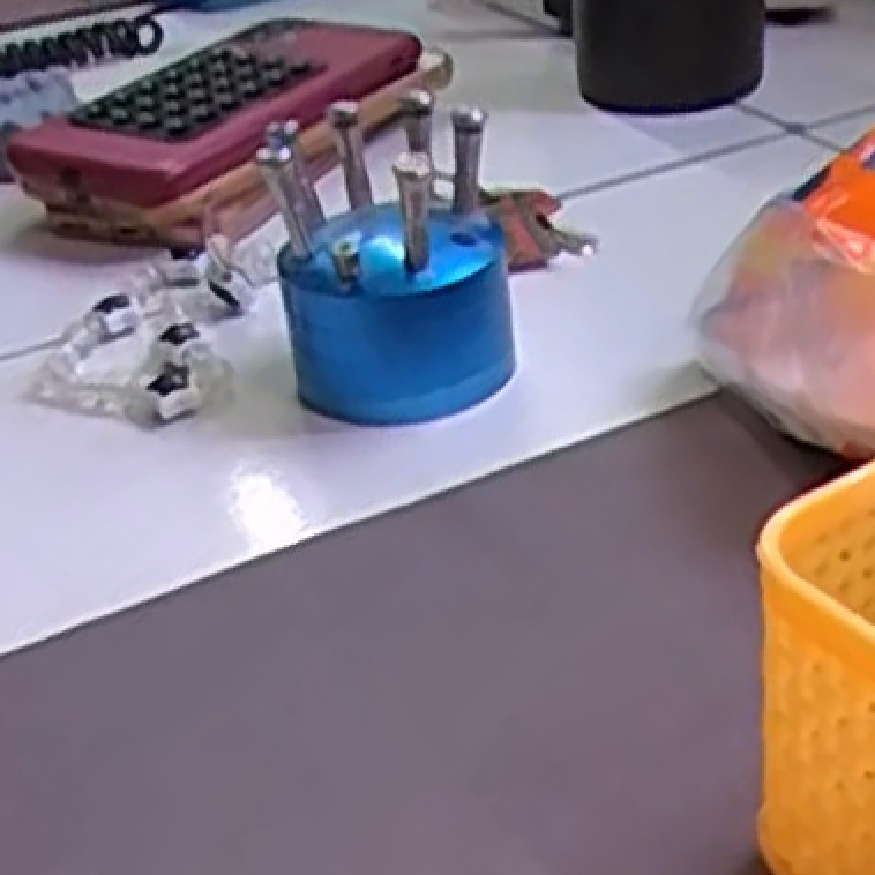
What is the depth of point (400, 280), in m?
0.369
